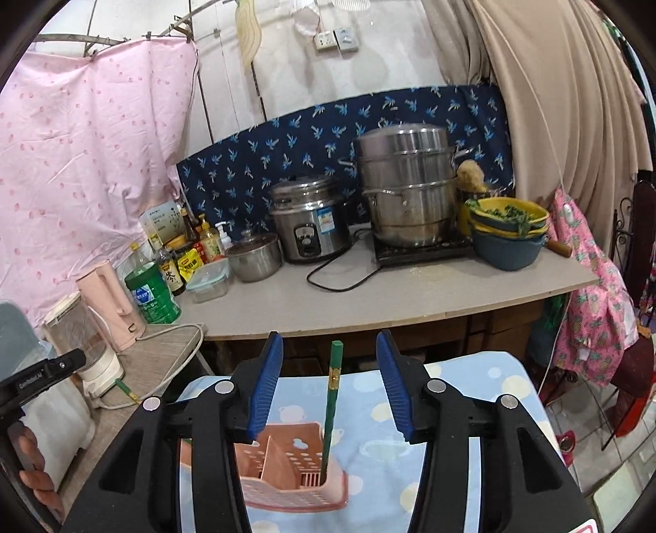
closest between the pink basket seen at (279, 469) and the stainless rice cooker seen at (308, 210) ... The pink basket
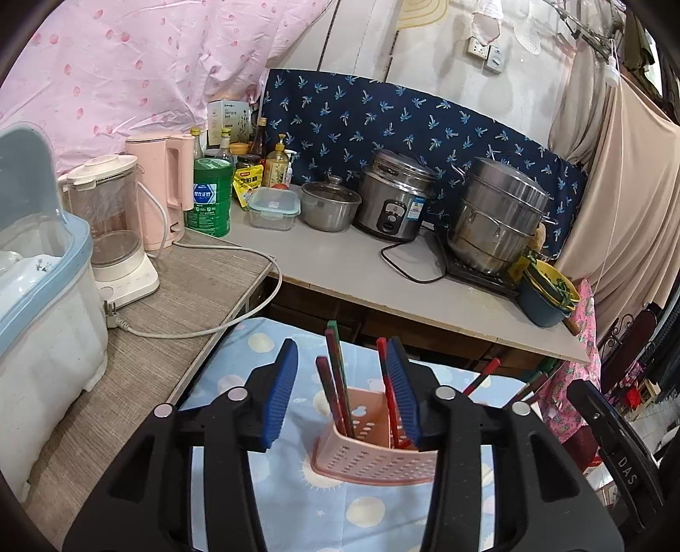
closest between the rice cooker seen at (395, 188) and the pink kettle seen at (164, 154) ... The pink kettle
